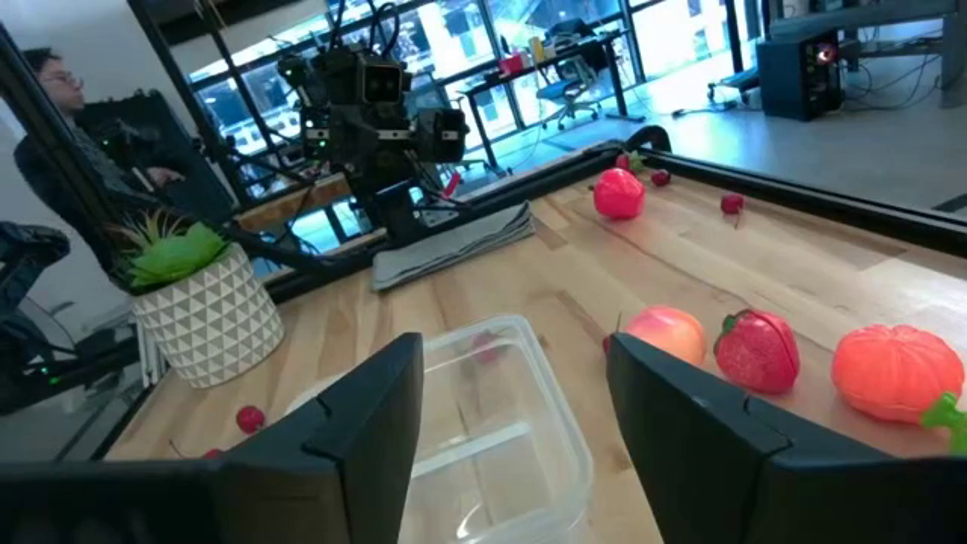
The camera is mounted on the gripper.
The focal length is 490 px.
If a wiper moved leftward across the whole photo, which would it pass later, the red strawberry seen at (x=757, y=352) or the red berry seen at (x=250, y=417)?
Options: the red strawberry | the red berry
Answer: the red berry
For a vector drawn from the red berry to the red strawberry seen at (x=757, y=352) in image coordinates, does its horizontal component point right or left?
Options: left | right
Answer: right
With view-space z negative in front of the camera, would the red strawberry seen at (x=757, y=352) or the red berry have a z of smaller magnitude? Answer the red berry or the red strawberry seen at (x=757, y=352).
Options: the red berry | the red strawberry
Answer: the red strawberry
